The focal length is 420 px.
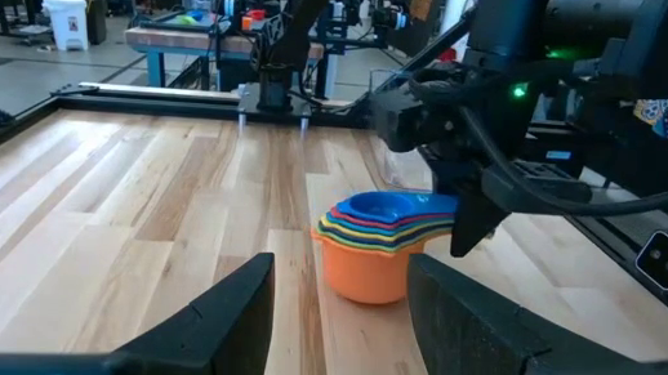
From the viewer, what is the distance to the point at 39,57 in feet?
12.801

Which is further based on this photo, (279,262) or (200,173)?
(200,173)

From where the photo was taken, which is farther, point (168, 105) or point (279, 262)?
point (168, 105)

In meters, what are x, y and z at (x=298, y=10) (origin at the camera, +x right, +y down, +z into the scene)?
(-0.052, -0.251, 0.599)

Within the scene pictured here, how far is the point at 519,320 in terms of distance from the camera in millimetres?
72

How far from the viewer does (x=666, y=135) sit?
243.0 centimetres

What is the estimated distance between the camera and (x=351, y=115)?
760 millimetres

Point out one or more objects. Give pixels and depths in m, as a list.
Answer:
- measuring cups (372,244): 0.306 m

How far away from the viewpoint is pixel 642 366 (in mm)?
44

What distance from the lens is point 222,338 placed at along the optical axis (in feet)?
0.200

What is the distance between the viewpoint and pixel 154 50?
5.545ft

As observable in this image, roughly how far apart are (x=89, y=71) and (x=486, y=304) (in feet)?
14.201

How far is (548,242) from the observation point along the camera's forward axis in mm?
471

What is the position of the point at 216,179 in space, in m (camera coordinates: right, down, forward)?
(-0.148, -0.009, 0.514)

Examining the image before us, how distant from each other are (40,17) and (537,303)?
533.6 centimetres

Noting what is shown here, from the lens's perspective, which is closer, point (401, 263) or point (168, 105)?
point (401, 263)

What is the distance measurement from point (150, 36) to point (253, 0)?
1.479 feet
